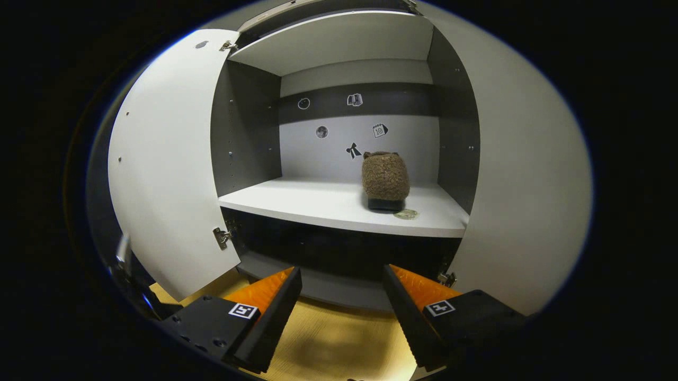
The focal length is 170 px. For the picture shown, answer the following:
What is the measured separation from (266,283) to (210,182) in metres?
0.30

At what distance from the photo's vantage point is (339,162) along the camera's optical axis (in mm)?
492

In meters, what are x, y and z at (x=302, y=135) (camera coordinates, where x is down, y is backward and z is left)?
(-0.217, -0.500, 0.120)

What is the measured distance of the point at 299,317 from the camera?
0.30 metres

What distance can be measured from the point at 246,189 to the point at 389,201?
363mm

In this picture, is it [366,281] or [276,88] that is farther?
[276,88]

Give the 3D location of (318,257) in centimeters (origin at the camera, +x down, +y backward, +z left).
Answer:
(18.2, -40.0, 5.5)

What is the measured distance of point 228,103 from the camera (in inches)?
11.61

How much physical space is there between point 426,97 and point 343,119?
9.98 inches

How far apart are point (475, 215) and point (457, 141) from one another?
0.628 ft

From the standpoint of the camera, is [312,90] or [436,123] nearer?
[436,123]

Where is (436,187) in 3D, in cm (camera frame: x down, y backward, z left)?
(-2.1, -36.9, -23.9)

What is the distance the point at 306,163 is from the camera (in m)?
0.53

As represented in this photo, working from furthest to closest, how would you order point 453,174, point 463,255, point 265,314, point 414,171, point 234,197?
point 414,171 → point 234,197 → point 453,174 → point 463,255 → point 265,314

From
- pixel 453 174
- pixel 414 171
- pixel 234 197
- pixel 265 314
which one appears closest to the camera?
pixel 265 314

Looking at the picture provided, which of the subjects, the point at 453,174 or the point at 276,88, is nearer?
the point at 453,174

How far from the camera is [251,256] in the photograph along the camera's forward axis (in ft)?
1.28

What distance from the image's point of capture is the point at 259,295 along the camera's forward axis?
0.09m

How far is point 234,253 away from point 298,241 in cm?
19.7

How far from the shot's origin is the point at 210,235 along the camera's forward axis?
0.28 metres

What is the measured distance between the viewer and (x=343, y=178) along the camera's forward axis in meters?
0.50

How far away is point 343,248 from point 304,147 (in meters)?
0.37

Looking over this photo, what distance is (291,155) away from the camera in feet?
1.76
